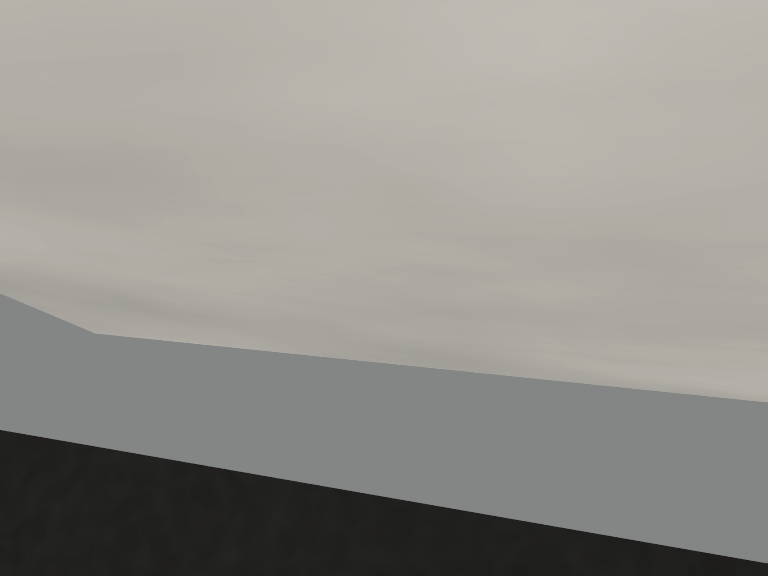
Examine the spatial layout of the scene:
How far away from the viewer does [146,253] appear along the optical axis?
79.2cm

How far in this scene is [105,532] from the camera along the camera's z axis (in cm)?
112.8

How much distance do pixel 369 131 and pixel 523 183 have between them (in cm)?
13.5

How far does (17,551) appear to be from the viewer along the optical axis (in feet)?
3.808

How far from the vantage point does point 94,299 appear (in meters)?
1.092

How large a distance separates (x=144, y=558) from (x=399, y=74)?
1.073 m

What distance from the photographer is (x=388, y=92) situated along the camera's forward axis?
0.393 metres

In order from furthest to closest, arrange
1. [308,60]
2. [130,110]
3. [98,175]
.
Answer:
[98,175] > [130,110] > [308,60]

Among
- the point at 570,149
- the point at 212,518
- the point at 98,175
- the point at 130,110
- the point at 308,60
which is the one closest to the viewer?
the point at 308,60

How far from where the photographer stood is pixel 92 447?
47.46 inches

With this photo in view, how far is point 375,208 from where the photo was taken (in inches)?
21.92

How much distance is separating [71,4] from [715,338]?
0.773m

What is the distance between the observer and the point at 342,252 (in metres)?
0.674

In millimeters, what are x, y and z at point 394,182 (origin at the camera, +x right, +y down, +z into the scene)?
(9, -93, 505)

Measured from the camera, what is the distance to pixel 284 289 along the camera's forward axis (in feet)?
2.766

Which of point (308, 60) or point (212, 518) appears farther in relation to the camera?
point (212, 518)

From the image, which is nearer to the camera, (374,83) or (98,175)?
(374,83)

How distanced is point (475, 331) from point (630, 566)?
436mm

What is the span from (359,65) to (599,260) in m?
0.337

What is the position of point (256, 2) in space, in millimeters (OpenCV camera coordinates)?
(-75, -168, 337)

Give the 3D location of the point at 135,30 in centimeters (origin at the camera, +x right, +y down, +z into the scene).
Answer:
(-16.3, -16.9, 37.6)

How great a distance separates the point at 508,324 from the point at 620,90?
503mm

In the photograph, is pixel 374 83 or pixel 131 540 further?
pixel 131 540
